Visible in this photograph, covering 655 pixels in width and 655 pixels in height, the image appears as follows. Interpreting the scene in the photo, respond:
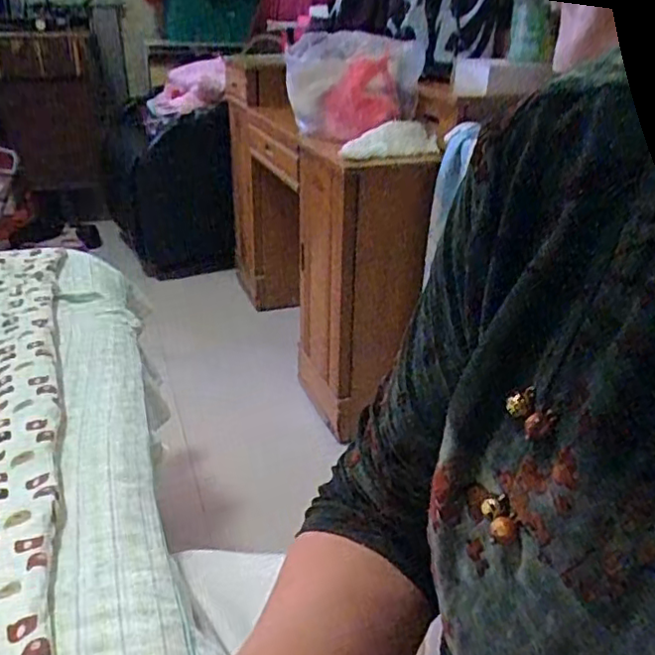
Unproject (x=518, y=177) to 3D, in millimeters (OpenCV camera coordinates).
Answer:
(73, -57, 243)

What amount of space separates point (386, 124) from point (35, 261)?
2.179 feet

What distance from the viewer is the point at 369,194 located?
1.157m

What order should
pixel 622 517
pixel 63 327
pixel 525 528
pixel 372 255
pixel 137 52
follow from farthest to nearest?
pixel 137 52 → pixel 372 255 → pixel 63 327 → pixel 525 528 → pixel 622 517

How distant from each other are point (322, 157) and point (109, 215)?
158.6 cm

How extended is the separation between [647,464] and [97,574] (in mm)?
364

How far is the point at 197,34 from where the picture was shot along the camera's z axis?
2.197 metres

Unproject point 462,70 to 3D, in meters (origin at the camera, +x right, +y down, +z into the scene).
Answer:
(0.263, -0.498, 1.236)

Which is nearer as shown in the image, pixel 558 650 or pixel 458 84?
pixel 558 650

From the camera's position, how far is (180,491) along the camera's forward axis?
4.171 feet

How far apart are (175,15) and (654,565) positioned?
221.1cm

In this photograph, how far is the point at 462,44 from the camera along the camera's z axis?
49.29 inches

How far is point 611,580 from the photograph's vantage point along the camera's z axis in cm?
20.9

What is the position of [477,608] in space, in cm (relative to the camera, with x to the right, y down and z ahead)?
(5.9, 11.0, 24.9)

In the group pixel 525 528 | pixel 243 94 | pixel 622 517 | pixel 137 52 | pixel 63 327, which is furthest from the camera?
pixel 137 52

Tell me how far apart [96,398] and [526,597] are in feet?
1.616

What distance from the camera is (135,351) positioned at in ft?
2.451

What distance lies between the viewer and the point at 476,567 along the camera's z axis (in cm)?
25.2

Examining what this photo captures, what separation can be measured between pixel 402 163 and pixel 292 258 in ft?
2.621

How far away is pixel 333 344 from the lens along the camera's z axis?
1.338m

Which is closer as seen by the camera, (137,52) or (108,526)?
(108,526)

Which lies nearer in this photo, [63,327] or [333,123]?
[63,327]

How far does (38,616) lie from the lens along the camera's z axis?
381 mm
